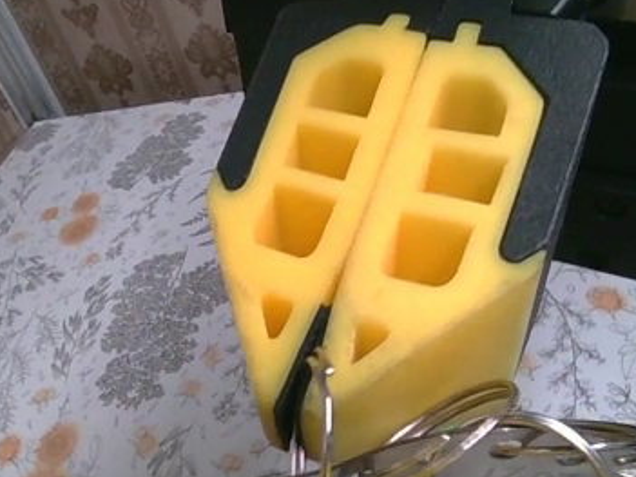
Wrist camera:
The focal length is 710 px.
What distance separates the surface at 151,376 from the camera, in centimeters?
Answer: 48.1 cm
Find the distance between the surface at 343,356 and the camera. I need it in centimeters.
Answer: 9.5 cm
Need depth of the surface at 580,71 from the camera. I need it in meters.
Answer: 0.106 m
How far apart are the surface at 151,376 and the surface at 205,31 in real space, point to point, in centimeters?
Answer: 44.8 cm
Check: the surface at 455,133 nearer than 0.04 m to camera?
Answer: no
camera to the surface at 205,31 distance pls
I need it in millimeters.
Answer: 788 mm
